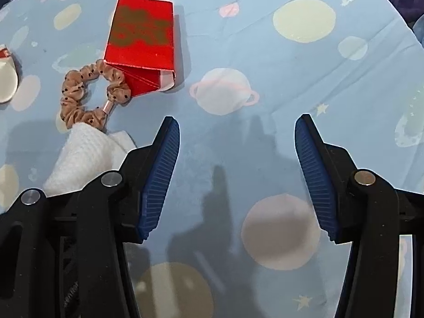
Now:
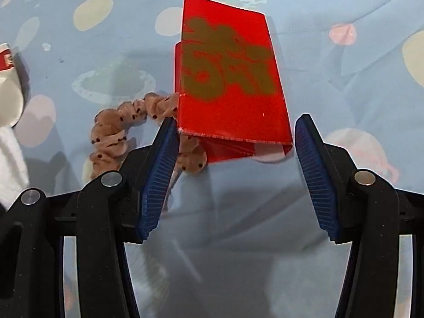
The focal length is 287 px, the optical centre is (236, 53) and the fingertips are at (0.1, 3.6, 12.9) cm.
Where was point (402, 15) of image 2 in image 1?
out of view
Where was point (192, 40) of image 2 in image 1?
[118, 17]
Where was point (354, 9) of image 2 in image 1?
out of view
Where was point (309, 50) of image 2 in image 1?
[204, 22]
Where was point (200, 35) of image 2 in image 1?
[124, 14]
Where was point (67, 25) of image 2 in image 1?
[49, 28]
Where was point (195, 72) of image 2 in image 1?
[118, 33]
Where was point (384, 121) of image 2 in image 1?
[251, 62]
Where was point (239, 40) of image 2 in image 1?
[148, 16]
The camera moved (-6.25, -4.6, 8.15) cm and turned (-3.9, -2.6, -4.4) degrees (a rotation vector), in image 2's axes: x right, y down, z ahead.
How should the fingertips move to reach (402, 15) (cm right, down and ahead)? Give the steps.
Same point in image 1: out of view, so can't triangulate
Estimated depth ≈ 18.4 cm
Right of the camera ≈ 12.2 cm
Down from the camera ≈ -2.8 cm
From the fingertips = (right, down, depth) - fingertips = (12.2, -2.8, 18.4) - (0.1, 3.6, 12.9) = (12.1, -6.4, 5.5) cm
Would the fingertips close on that exact spot? no
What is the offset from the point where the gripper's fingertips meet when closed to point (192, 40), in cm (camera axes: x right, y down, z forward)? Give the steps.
Same point in image 1: (118, 17)
Lens distortion: too large to triangulate
Estimated depth ≈ 14.8 cm
Right of the camera = (x - centre x) × depth / focal length = (192 - 236) × 14.8 / 287 = -2.3 cm
Down from the camera = (y - centre y) × depth / focal length = (40 - 53) × 14.8 / 287 = -0.7 cm
From the fingertips = (right, down, depth) - fingertips = (-2.3, -0.7, 14.8) - (0.1, 3.6, 12.9) = (-2.4, -4.3, 1.9) cm
Would the fingertips close on that exact spot? no
